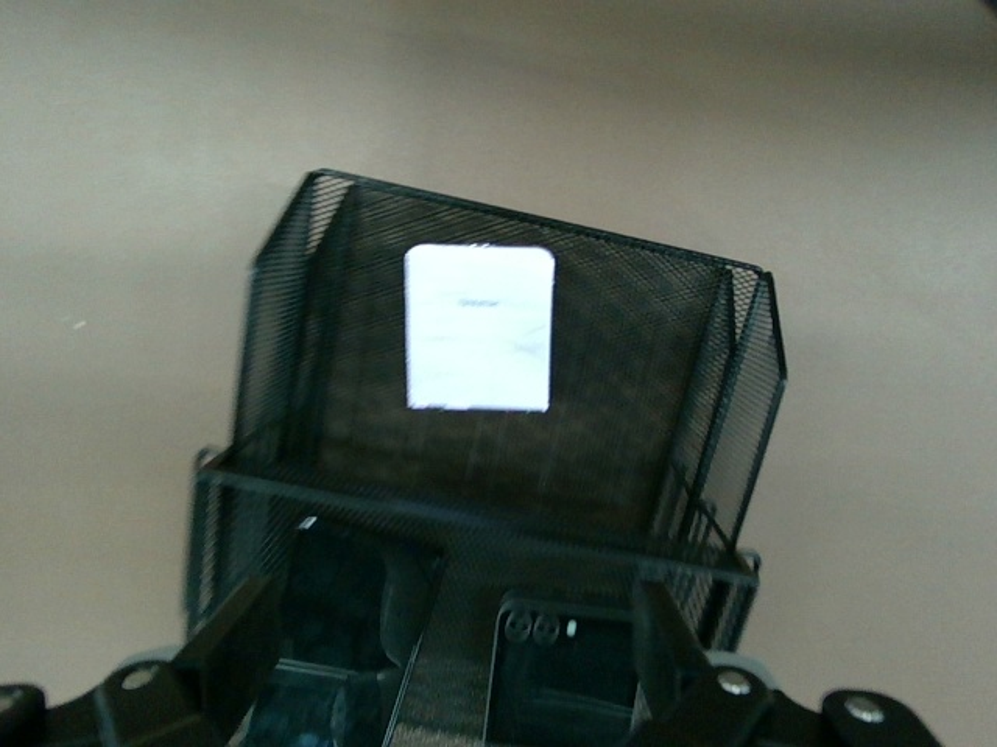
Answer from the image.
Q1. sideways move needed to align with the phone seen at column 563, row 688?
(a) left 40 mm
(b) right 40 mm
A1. (b)

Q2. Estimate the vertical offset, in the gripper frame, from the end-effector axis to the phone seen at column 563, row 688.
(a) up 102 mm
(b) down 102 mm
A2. (b)

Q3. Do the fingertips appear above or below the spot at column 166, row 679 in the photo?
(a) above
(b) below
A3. (a)

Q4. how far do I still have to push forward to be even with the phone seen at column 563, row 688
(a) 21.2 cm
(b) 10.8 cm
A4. (b)

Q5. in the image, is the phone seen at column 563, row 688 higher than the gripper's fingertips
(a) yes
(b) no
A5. (b)

